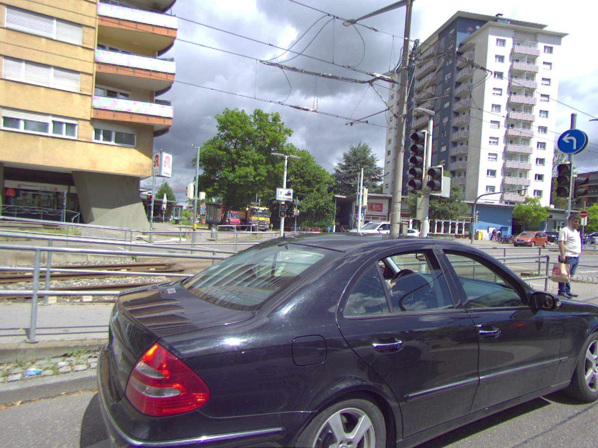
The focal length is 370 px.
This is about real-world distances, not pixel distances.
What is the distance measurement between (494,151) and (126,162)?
2514 inches

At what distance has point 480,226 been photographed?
62.8 meters

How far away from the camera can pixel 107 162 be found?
2295cm

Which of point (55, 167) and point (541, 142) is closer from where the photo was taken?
point (55, 167)

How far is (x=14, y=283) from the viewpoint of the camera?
7.68 meters

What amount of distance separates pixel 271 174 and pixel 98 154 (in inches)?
631

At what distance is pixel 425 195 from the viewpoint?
356 inches

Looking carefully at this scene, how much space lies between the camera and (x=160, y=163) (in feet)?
77.0

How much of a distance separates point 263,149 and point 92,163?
1407cm

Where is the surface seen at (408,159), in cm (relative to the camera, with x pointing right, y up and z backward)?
(262, 148, -899)

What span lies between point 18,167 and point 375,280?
28181 mm

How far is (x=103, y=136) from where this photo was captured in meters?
28.2

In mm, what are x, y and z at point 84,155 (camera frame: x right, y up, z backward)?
(-13344, 4069, -22311)

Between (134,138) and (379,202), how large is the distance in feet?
145

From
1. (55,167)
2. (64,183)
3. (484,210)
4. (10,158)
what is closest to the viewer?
(10,158)

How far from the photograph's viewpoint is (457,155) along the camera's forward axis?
2855 inches

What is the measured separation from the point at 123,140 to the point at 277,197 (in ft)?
64.8

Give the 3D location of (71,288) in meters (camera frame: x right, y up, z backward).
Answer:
(-4.74, -1.30, -7.44)

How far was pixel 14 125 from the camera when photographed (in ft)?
68.4

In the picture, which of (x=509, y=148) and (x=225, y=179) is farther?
(x=509, y=148)

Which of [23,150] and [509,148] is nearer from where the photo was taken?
[23,150]

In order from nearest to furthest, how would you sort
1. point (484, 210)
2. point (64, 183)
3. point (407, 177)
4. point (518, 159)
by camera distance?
1. point (407, 177)
2. point (64, 183)
3. point (484, 210)
4. point (518, 159)

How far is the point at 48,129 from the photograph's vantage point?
843 inches
